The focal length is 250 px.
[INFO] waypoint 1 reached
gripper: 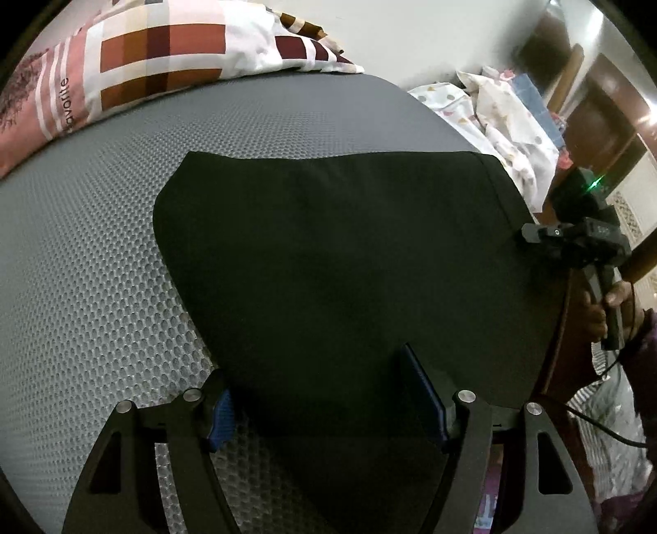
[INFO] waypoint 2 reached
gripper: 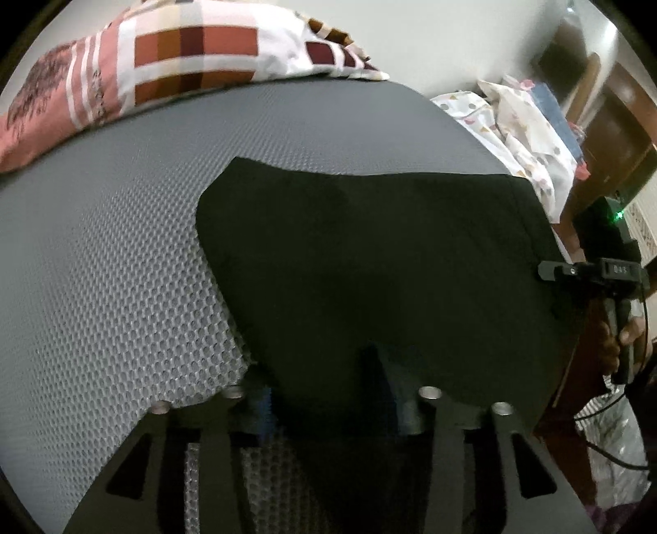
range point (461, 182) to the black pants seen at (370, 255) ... 0.150 m
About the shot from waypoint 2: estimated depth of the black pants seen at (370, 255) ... 0.159 m
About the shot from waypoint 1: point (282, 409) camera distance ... 0.101 m
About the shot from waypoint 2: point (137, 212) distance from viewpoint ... 0.145 m
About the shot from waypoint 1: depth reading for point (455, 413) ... 0.069 m
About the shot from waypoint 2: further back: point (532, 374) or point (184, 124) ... point (184, 124)
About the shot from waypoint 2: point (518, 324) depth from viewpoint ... 0.159 m
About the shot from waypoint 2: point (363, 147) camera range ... 0.254 m
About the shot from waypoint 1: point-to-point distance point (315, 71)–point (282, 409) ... 0.530 m
